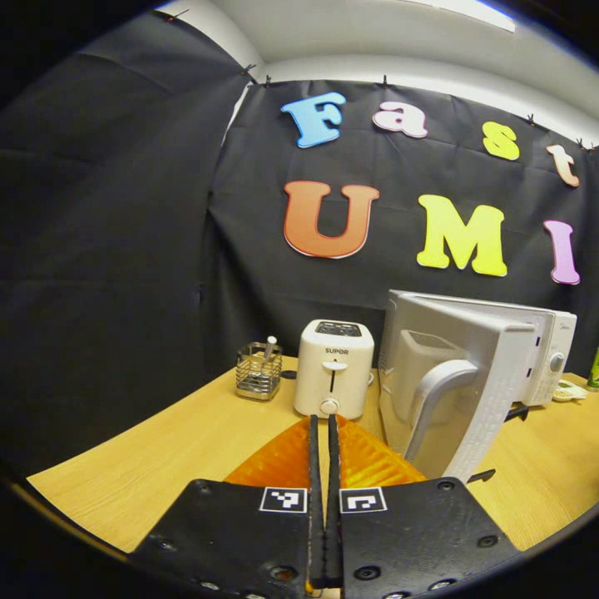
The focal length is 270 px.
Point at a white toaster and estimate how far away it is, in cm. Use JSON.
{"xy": [334, 342], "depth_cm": 40.1}
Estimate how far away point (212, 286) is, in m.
0.85
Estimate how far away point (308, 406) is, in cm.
40.4
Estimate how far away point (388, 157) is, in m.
0.82
